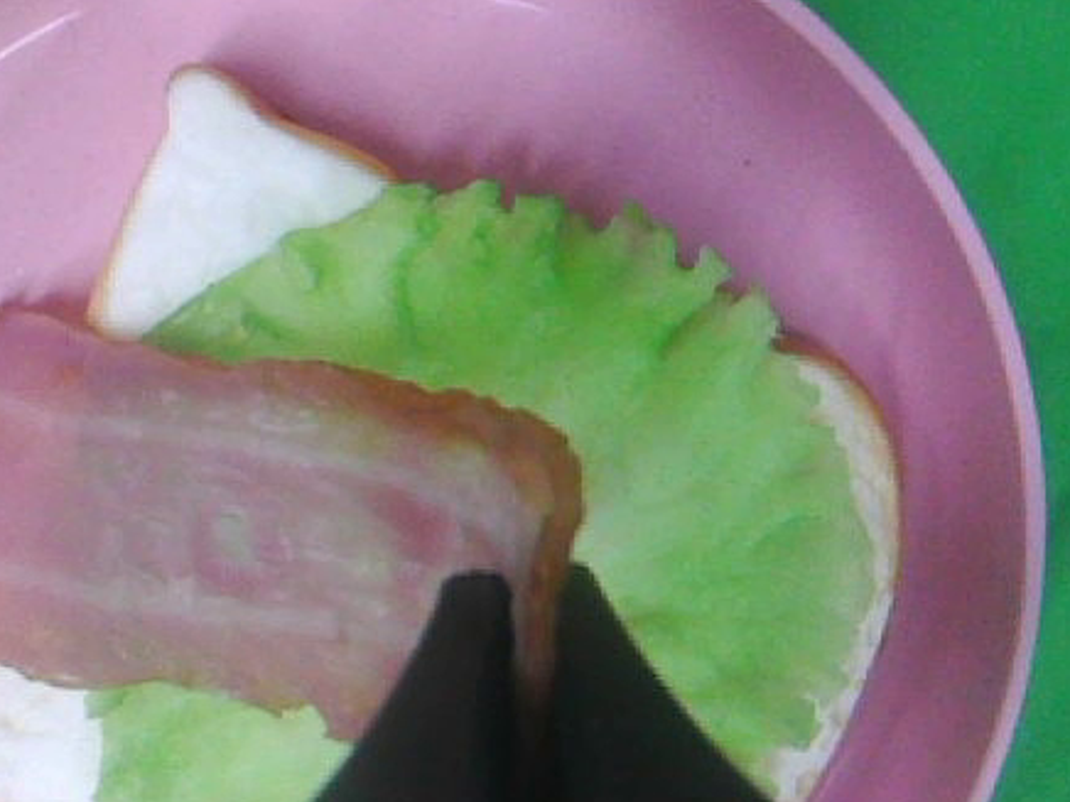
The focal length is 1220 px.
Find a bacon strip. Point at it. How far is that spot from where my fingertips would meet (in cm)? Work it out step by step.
Where the fingertips would meet: pixel (497, 660), depth ~ 12.0 cm
Bacon strip: pixel (133, 513), depth ~ 14.8 cm
Forward = object depth - fingertip depth = 14.8 - 12.0 = 2.8 cm
Right of the fingertips ~ -4.4 cm
Down from the fingertips ~ -1.0 cm
Total distance = sqrt(forward**2 + right**2 + down**2) = sqrt(2.8**2 + (-4.4)**2 + (-1.0)**2) = 5.3 cm
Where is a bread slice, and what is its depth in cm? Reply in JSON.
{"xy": [236, 177], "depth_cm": 16.6}
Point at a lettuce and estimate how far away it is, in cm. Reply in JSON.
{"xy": [727, 545], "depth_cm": 18.1}
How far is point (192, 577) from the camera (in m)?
0.15
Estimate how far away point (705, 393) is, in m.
0.18
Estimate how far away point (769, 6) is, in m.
0.17
